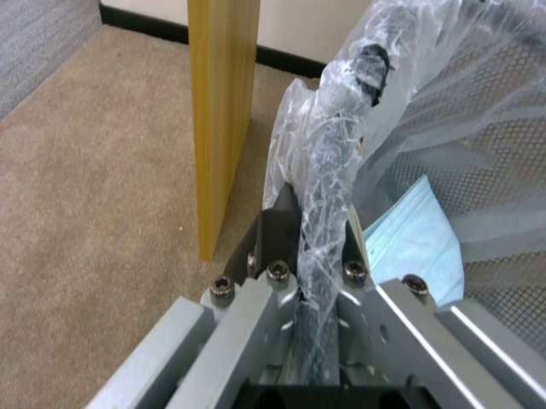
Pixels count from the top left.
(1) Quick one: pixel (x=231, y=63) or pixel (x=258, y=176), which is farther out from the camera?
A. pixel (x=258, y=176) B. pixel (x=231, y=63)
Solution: A. pixel (x=258, y=176)
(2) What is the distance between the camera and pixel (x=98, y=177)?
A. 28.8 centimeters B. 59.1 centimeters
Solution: B. 59.1 centimeters
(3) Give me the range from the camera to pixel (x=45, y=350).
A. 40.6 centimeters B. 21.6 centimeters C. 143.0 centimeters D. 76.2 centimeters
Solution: A. 40.6 centimeters
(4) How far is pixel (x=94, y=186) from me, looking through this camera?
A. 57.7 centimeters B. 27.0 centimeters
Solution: A. 57.7 centimeters
